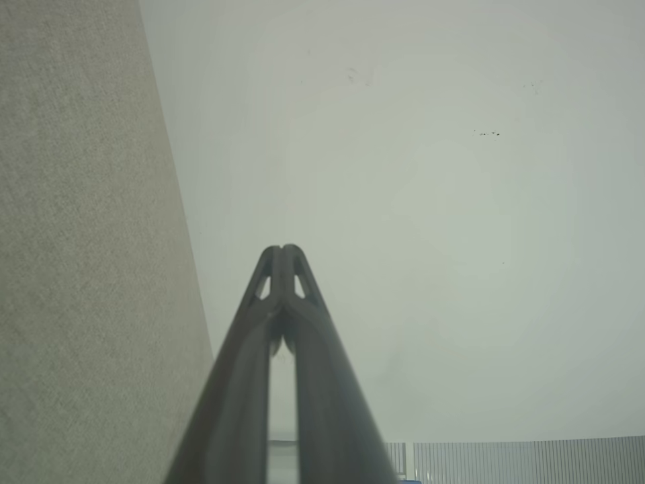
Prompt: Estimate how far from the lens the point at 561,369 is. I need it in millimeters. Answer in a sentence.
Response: It's 927 millimeters away.

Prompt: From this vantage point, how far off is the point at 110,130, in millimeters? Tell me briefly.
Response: 228 millimeters.

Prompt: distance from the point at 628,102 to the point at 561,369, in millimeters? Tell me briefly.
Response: Roughly 689 millimeters.

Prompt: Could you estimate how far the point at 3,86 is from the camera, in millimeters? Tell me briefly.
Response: Looks like 137 millimeters.

